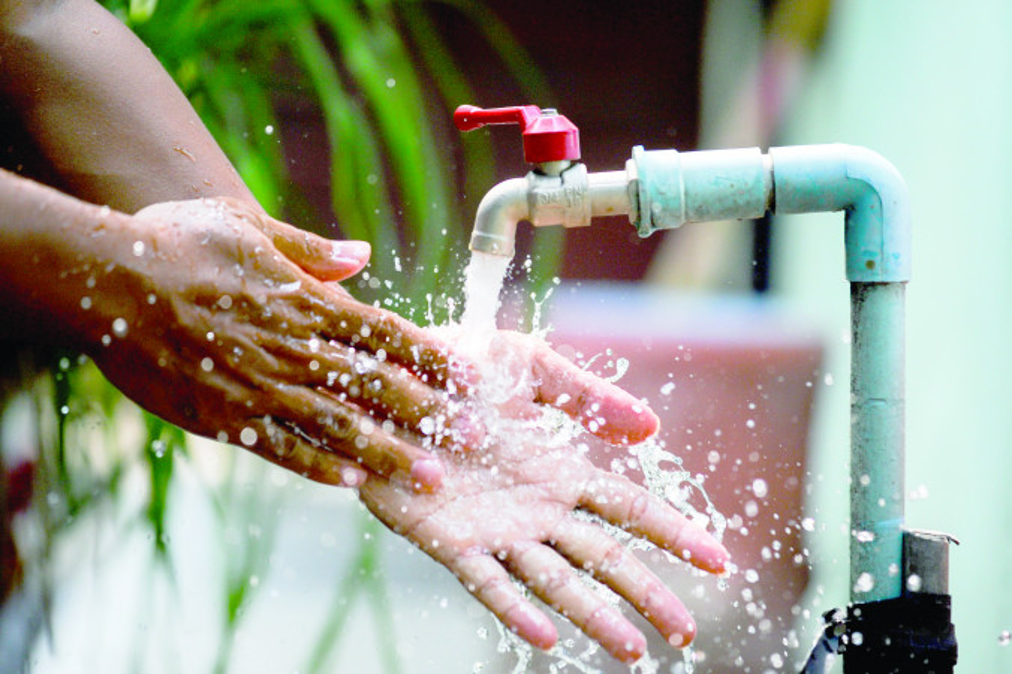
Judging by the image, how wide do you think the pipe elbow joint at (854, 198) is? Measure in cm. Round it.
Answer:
I'd put it at 6cm.
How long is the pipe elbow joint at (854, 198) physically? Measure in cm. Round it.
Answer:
Somewhere around 8cm.
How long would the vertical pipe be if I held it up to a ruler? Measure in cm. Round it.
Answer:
Somewhere around 15cm.
